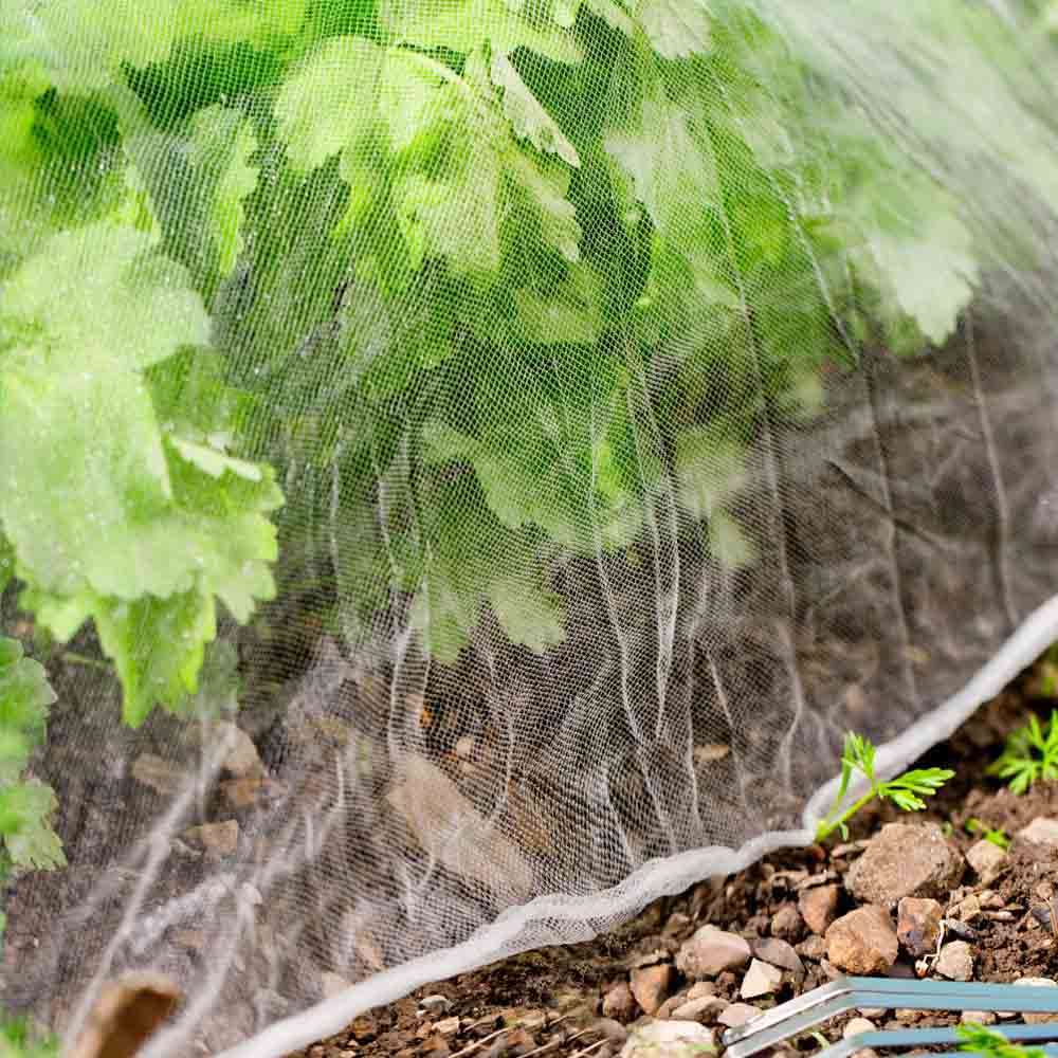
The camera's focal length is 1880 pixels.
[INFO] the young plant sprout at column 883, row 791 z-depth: 0.636 metres.
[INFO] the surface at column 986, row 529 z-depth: 0.723 metres.
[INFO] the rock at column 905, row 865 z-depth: 0.641 metres.
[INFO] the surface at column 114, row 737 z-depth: 0.541 metres.
